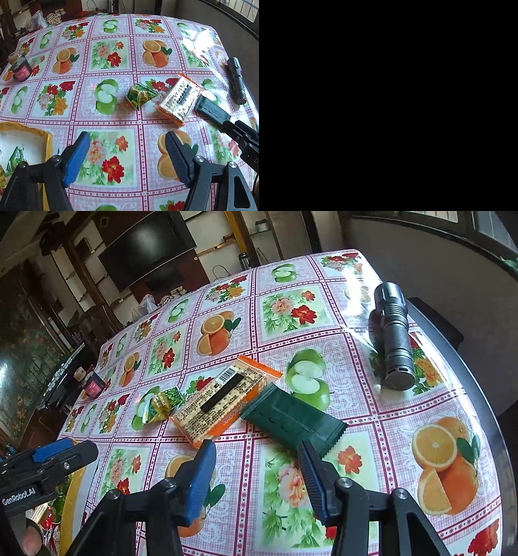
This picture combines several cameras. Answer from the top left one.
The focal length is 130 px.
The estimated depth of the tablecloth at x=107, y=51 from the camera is 298 millimetres.
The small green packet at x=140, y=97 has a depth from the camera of 220 millimetres.
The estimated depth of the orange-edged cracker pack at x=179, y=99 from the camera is 224 millimetres.
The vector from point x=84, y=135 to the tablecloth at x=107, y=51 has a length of 252 millimetres.
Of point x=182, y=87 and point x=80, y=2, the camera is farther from point x=80, y=2.
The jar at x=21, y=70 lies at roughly 241 millimetres from the camera.
